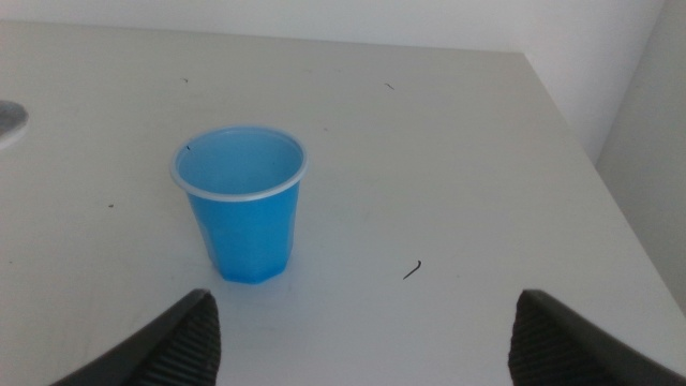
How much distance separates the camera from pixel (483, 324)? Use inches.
11.1 inches
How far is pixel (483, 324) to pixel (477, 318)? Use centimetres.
0.5 centimetres
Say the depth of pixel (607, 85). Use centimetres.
64.4 centimetres
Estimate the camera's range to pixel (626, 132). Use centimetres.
64.6 centimetres
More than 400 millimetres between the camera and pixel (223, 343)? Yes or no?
No
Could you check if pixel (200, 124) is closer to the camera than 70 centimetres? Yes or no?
Yes
